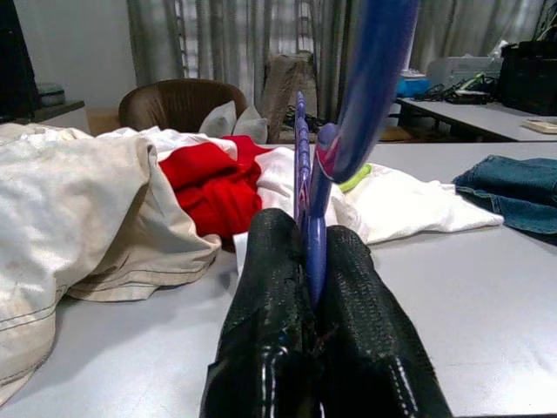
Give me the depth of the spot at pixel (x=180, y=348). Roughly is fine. 11 inches.
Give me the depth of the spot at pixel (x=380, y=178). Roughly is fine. 20 inches.
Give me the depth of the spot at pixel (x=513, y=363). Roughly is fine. 11 inches.
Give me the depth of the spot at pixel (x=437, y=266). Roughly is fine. 15 inches.
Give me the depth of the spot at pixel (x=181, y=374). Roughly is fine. 11 inches.
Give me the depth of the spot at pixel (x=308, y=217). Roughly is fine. 3 inches.
